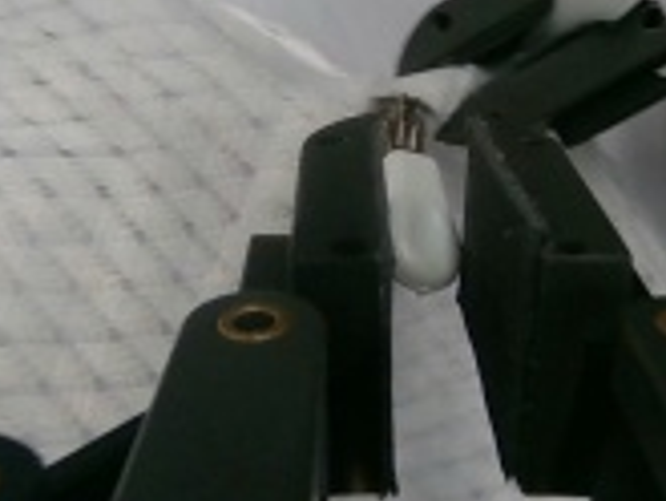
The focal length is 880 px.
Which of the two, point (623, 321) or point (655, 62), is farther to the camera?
point (655, 62)

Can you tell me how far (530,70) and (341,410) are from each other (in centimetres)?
10.0

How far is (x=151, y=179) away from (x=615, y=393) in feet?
0.362

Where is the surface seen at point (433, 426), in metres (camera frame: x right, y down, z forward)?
(0.018, 0.031, 0.158)

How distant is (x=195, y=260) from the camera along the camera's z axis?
0.163m

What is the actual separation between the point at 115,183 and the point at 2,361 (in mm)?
38

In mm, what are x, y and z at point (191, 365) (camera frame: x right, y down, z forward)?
(-12, 9, 73)

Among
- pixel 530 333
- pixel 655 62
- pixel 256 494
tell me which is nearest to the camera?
pixel 256 494

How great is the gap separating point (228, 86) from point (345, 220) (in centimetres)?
9.7

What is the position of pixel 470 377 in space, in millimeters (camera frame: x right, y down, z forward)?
(26, 24, 164)

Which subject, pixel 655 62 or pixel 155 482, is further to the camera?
pixel 655 62

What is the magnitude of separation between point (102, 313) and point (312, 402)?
93 mm

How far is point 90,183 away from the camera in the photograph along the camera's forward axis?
16.2cm

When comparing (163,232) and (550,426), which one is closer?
(550,426)

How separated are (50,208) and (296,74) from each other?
2.33 inches

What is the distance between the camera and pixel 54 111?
16.5 centimetres

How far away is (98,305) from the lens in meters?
0.154

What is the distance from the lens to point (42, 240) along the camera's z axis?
15.5 cm

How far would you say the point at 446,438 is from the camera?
15.7 centimetres

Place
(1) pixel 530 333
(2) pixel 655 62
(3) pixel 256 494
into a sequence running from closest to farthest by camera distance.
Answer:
(3) pixel 256 494 < (1) pixel 530 333 < (2) pixel 655 62

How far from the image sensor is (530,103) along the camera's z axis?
0.164 metres

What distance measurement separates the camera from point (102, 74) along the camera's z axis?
17.1cm

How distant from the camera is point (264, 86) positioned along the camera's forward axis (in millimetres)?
182
